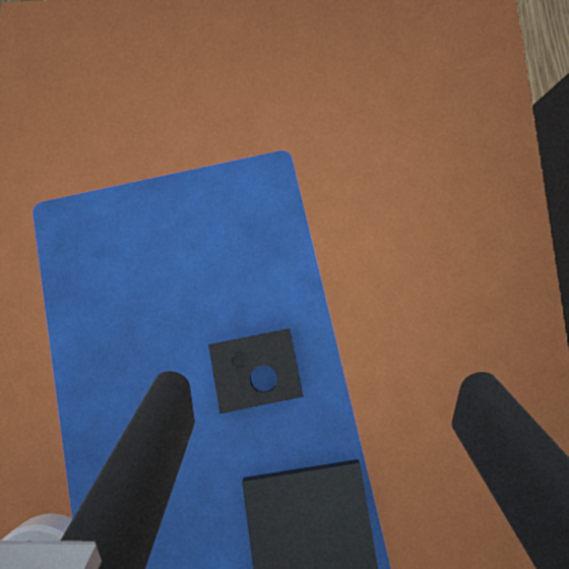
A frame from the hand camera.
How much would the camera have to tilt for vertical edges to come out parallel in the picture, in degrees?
83
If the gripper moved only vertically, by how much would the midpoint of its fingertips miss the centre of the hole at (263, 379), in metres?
0.043
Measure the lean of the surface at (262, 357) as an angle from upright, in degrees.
90
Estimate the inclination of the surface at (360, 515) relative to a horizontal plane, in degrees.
0
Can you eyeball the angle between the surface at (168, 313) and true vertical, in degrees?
90
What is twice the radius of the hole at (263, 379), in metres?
0.026
